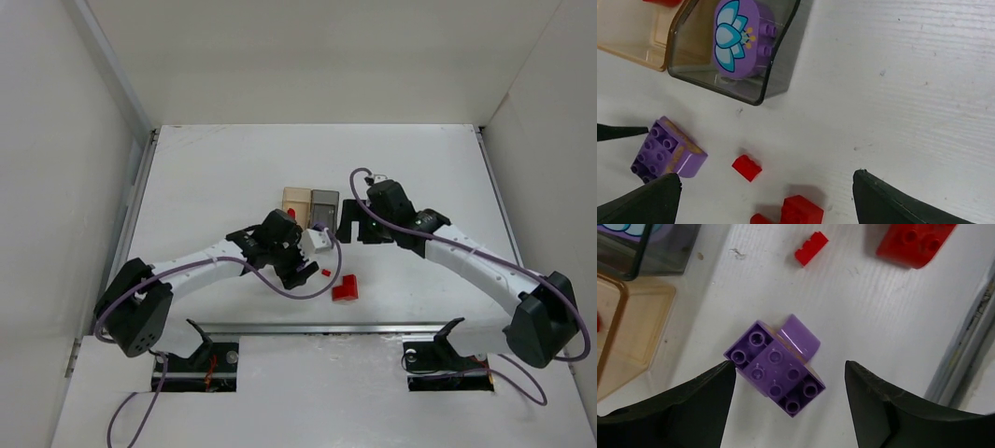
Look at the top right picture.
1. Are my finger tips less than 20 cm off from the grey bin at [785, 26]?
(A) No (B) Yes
B
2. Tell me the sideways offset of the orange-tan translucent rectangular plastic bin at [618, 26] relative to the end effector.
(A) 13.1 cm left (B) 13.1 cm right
A
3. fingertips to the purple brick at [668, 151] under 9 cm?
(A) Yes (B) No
B
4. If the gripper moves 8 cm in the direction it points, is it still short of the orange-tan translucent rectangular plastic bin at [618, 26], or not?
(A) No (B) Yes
B
